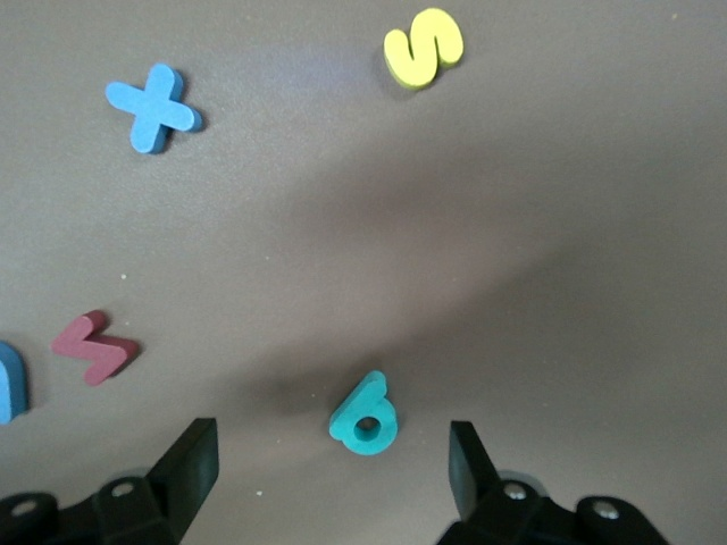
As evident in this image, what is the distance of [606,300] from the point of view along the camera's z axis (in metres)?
0.171

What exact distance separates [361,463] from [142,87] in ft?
0.558

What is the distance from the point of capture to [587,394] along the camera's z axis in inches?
7.09

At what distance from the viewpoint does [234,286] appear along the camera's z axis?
0.171 metres

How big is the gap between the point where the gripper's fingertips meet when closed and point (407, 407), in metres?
0.034

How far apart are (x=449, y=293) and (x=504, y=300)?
2.2 cm

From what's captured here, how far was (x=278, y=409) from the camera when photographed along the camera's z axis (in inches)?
7.20

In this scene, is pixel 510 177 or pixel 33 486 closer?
pixel 510 177

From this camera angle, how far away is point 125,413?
18.3cm

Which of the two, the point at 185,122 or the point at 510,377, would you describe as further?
the point at 510,377

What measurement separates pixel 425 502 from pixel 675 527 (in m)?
0.112

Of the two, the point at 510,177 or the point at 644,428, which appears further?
the point at 644,428

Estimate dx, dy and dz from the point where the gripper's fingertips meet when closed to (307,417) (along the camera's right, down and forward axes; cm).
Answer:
(-1.4, 0.0, 2.0)

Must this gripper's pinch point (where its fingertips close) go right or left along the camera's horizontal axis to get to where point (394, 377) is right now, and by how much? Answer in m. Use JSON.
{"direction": "right", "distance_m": 0.022}

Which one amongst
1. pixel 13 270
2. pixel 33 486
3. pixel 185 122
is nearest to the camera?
pixel 185 122

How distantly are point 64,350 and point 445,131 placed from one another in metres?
0.166

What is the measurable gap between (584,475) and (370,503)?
0.307 ft

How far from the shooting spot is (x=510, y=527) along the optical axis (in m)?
0.095

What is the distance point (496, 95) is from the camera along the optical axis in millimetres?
154

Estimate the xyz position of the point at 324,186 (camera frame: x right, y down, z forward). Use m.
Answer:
(-0.015, -0.032, 0.162)

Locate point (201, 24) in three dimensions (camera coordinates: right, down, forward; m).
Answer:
(-0.057, -0.086, 0.149)

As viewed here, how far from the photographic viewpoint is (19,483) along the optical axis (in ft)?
0.624

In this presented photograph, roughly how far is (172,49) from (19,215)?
85mm

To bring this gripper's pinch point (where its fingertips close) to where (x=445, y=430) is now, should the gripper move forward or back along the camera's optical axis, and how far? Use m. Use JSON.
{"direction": "forward", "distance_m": 0.021}

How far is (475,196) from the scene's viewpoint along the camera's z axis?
16.2cm

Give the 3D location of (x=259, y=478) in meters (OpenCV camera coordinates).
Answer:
(-0.047, 0.089, 0.191)

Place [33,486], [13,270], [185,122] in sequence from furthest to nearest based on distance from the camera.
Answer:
[33,486]
[13,270]
[185,122]
